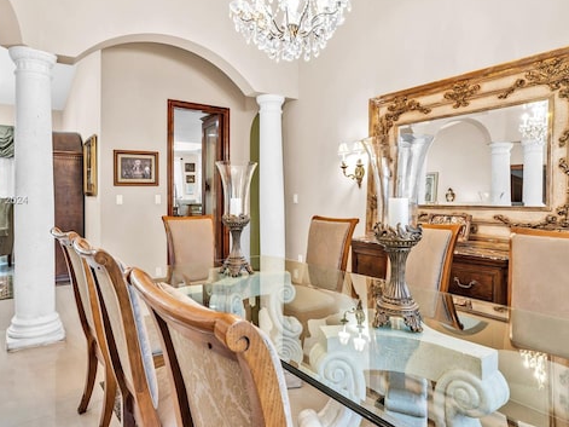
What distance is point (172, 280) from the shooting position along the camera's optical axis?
2.35m

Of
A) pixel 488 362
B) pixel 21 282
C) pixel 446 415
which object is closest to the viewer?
pixel 446 415

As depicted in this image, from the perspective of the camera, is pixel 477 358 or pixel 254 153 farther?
pixel 254 153

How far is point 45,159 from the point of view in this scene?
9.12ft

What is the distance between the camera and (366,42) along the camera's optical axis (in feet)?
12.3

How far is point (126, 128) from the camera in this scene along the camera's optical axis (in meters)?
4.09

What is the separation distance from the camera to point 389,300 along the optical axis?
1396mm

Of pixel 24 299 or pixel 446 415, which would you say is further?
pixel 24 299

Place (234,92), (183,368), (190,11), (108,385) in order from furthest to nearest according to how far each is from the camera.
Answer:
(234,92) > (190,11) > (108,385) > (183,368)

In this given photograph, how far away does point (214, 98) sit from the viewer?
185 inches

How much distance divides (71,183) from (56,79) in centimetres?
189

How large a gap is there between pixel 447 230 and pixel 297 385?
121 cm

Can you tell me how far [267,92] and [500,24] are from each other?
85.8 inches

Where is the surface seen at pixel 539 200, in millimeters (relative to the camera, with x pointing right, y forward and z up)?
(1708, 2708, 94)

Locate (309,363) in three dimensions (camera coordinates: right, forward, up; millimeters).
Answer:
(75, 1208, -460)

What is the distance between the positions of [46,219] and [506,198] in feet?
11.1

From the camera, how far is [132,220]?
163 inches

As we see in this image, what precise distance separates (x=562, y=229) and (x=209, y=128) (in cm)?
407

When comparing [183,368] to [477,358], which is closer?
[183,368]

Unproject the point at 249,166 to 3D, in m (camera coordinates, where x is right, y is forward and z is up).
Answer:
(-0.20, 2.14, 0.27)

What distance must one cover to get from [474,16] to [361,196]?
1726 millimetres

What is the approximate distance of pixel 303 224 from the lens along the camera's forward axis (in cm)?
445

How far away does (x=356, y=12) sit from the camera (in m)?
3.81
